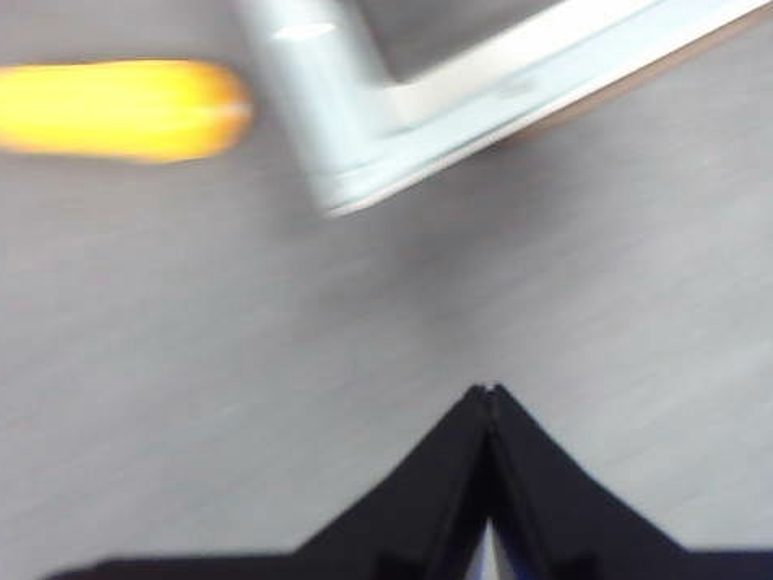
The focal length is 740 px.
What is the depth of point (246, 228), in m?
0.353
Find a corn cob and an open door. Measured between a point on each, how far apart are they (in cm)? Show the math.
Corn cob: at (101, 111), depth ≈ 33.0 cm
Open door: at (444, 114), depth ≈ 31.5 cm
Difference in the image plane ≈ 15.3 cm
Depth difference = 33.0 − 31.5 = 1.5 cm
Distance = √(difference in the image plane² + depth difference²) = √(15.3² + 1.5²) = 15.4 cm
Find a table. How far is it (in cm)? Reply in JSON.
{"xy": [734, 244], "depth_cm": 32.8}
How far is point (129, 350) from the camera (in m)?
0.345
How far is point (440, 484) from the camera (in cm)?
9.3
